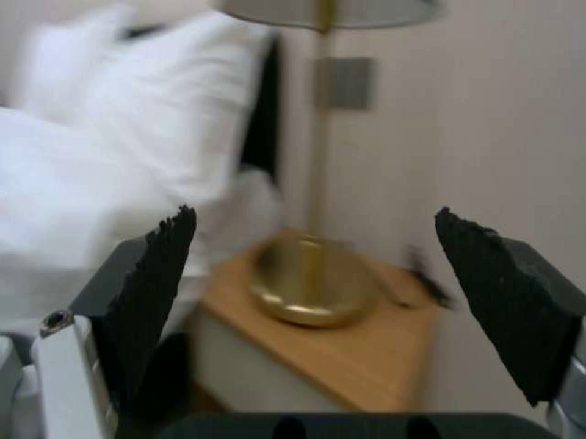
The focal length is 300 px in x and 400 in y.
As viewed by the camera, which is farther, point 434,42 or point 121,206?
point 434,42

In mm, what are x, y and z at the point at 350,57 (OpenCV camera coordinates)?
(132, -293, 706)

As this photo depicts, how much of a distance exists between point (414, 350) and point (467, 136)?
352mm

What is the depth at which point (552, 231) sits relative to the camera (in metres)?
0.53

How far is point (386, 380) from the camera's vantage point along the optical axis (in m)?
0.38

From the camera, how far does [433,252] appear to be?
0.66 m

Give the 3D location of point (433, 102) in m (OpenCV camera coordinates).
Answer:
(0.288, -0.183, 0.611)

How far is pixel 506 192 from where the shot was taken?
559 millimetres

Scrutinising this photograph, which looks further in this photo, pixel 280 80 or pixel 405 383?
pixel 280 80

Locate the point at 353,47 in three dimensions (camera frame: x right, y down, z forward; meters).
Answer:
(0.138, -0.307, 0.697)

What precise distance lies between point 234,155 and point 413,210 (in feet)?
1.39

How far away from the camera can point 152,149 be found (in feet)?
2.22

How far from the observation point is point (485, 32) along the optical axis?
1.768 feet

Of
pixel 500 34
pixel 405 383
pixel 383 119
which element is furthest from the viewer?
pixel 383 119

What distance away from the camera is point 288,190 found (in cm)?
88.5

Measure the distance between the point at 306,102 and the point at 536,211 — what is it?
53.8cm

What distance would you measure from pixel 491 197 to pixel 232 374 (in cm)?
54.9

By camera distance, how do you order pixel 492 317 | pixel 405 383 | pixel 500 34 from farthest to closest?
pixel 500 34 > pixel 405 383 > pixel 492 317

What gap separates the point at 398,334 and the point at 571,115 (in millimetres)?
398

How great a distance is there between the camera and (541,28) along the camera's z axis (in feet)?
1.62

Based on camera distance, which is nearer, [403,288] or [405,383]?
[405,383]

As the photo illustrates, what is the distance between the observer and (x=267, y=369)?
1.469 feet

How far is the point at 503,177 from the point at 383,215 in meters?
0.25
